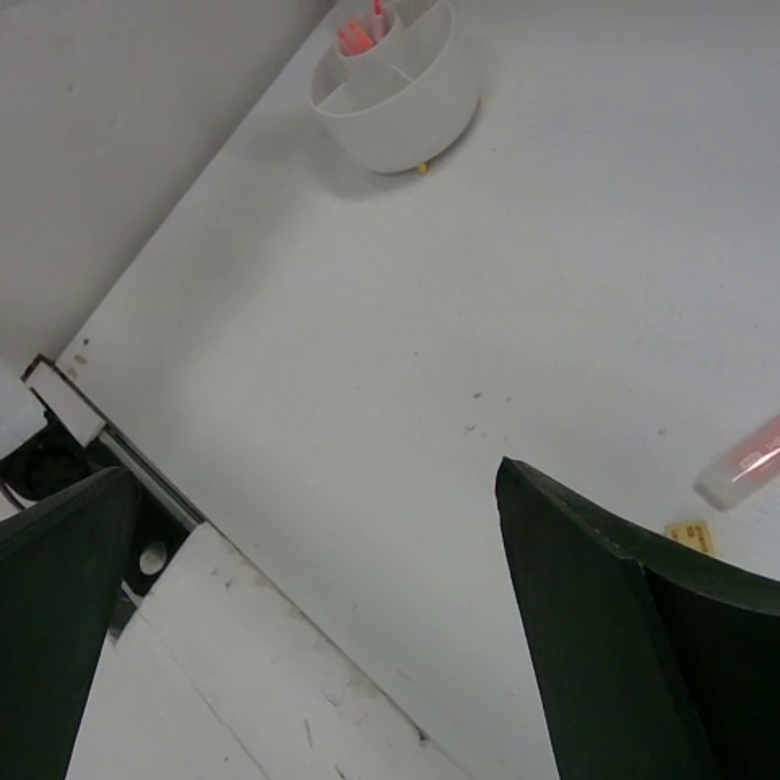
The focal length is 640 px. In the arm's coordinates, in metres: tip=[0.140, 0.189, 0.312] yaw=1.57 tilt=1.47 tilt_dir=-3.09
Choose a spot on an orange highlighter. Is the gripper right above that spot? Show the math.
Orange highlighter: pixel (774, 441)
Where the gripper would land: (584, 675)
Gap right in the picture ~ 0.132 m
Gap up in the picture ~ 0.110 m
Picture right, in the arm's axes = (cos(yaw), sin(yaw)) = (cos(1.57), sin(1.57)) = (0.001, 1.000)
Picture up, in the arm's axes = (-sin(yaw), cos(yaw)) = (-1.000, 0.001)
Move = gap right * picture right + gap up * picture up = 0.132 * (0.001, 1.000) + 0.110 * (-1.000, 0.001) = (-0.110, 0.132) m
Goal = tip + move = (0.140, 0.189) + (-0.110, 0.132) = (0.030, 0.321) m
Distance to move = sqrt((-0.110)**2 + 0.132**2) = 0.172 m
Lined up (within 0.02 m)? 0.172 >= 0.02, so no
